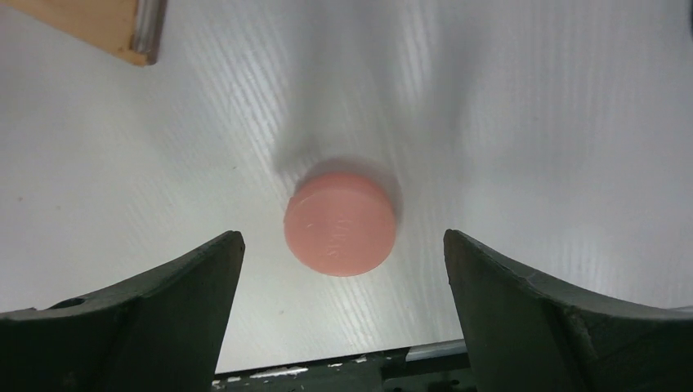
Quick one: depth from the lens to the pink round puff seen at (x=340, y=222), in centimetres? roughly 17 centimetres
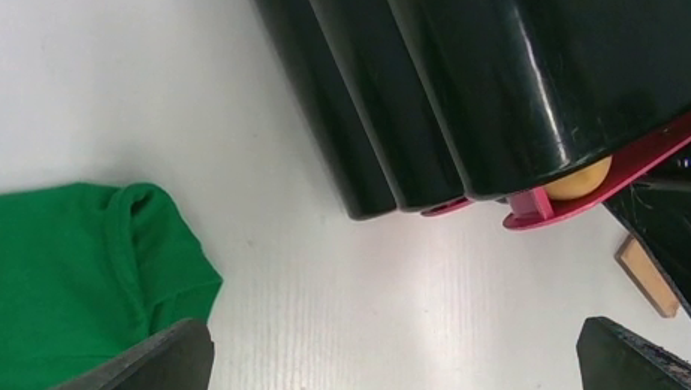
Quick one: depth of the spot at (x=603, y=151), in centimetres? roughly 21 centimetres
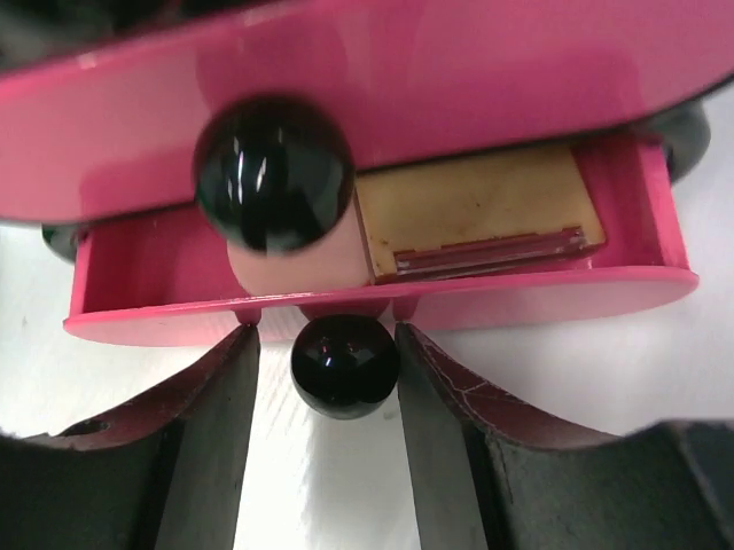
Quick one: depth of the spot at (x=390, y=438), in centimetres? roughly 16 centimetres
